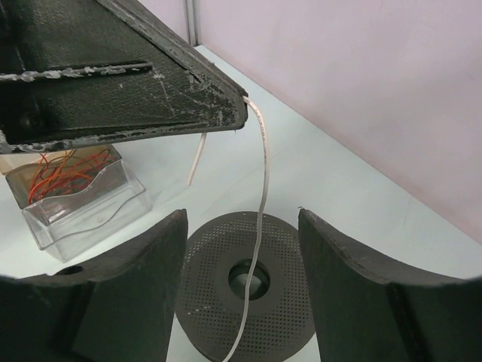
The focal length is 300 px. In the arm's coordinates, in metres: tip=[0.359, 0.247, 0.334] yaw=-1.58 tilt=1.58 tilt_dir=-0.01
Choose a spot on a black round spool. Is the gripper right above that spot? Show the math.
Black round spool: at (280, 327)
Where the gripper would land: (242, 216)
Gap right in the picture ~ 0.059 m
Gap up in the picture ~ 0.008 m (measured parallel to the ground, though from here the point appears below the landing spot)
Picture right, in the arm's axes = (cos(yaw), sin(yaw)) = (cos(-1.58), sin(-1.58)) = (-0.009, -1.000)
Picture up, in the arm's axes = (-sin(yaw), cos(yaw)) = (1.000, -0.009)
Move = gap right * picture right + gap up * picture up = 0.059 * (-0.009, -1.000) + 0.008 * (1.000, -0.009) = (0.007, -0.059) m
Target = tip + move = (0.359, 0.247) + (0.007, -0.059) = (0.366, 0.188) m
Distance to move = sqrt(0.007**2 + (-0.059)**2) = 0.059 m
Lined up (within 0.02 m)? 0.059 >= 0.02, so no
